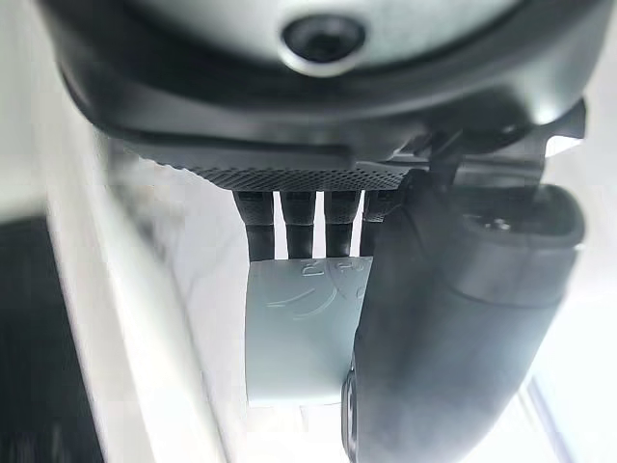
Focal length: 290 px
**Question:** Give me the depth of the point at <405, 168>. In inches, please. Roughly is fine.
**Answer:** Approximately 3 in.

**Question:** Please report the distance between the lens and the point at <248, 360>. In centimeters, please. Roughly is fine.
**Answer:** Approximately 11 cm.

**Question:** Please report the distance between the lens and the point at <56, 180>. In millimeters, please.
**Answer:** Approximately 296 mm.

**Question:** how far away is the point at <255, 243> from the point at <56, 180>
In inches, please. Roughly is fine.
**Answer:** Approximately 11 in.

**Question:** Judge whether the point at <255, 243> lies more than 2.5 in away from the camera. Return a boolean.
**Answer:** True

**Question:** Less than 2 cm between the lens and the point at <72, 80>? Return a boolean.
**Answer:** False

